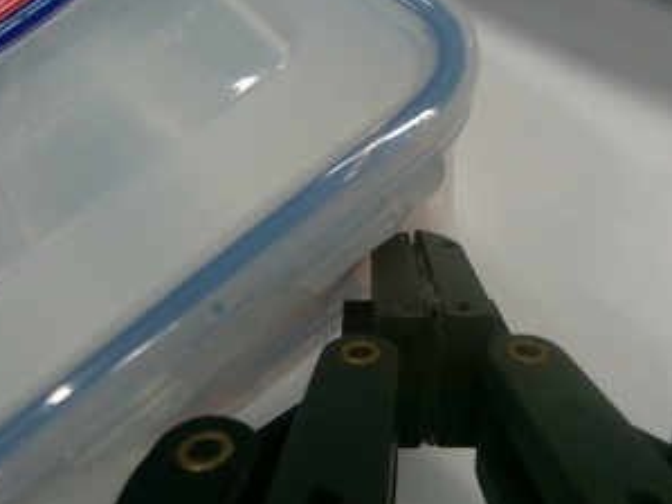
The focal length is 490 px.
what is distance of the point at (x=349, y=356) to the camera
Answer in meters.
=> Approx. 0.071m
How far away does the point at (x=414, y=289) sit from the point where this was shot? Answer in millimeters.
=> Approx. 87mm
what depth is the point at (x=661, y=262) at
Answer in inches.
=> Approx. 5.0in
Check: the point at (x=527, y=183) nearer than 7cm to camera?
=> No
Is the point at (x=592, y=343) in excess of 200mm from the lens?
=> No
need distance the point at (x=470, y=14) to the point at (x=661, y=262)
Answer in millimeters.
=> Approx. 110mm
